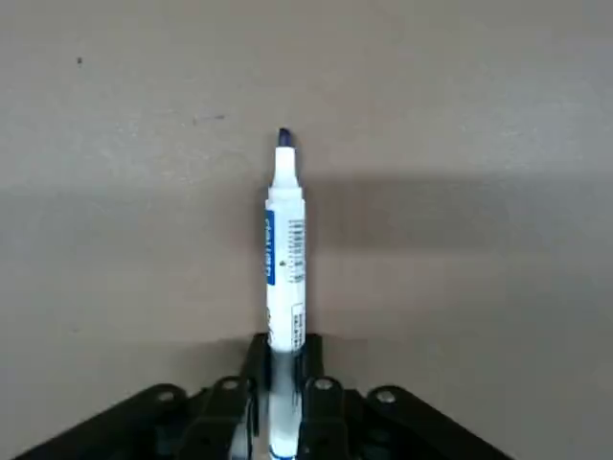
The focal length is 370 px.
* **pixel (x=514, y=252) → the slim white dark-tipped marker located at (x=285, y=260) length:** 9.5 cm
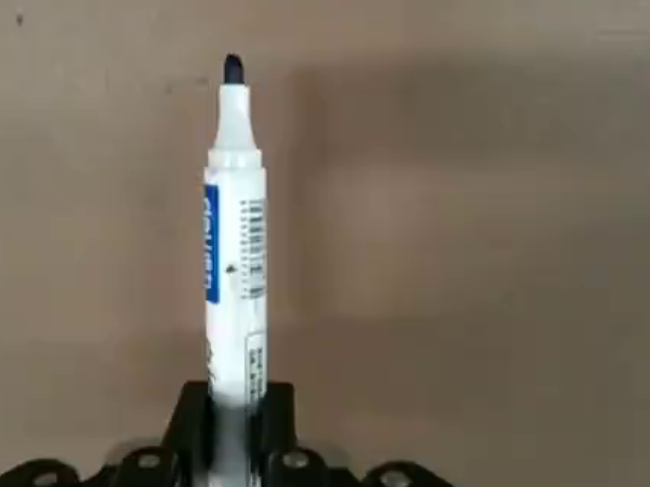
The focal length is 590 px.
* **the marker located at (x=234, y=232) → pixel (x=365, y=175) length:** 6.1 cm
